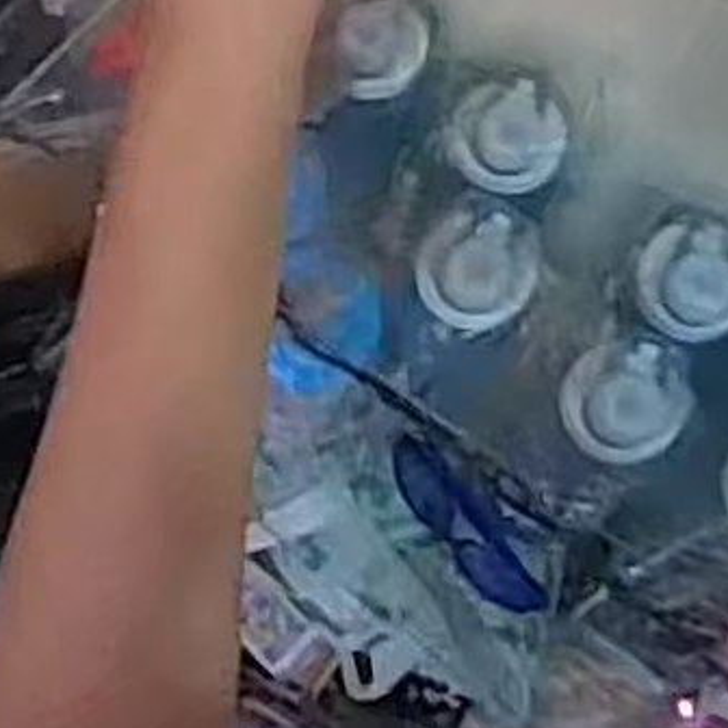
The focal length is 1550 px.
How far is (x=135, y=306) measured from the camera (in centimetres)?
34.9

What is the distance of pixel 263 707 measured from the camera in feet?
4.271

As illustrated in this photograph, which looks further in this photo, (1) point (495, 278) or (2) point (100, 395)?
(1) point (495, 278)

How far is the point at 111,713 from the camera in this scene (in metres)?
0.388

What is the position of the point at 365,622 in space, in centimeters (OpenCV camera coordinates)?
(0.0, 19.7, 120.3)

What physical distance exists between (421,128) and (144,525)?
1.763 ft

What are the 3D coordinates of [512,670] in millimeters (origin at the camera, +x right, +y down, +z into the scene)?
(103, 214, 1112)

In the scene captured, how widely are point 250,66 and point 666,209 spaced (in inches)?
23.38

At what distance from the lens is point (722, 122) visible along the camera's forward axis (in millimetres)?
813

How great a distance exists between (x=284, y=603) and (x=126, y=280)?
879mm

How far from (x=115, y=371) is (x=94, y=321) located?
0.50 inches

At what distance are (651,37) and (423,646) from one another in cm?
49.0

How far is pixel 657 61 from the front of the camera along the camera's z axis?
807 millimetres

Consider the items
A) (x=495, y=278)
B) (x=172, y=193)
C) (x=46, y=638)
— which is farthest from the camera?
(x=495, y=278)

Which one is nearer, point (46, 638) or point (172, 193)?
point (172, 193)

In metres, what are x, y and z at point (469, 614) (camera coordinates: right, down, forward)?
(0.073, 0.175, 1.114)

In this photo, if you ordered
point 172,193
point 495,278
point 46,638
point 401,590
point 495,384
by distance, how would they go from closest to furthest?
point 172,193 < point 46,638 < point 495,278 < point 495,384 < point 401,590

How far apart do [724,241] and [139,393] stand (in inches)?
21.34

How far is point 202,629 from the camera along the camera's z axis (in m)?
0.396

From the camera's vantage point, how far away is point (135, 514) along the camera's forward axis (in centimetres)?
37.4

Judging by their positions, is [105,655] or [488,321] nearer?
[105,655]

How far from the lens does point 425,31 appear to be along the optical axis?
86.0 cm

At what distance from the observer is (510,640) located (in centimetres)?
111.4
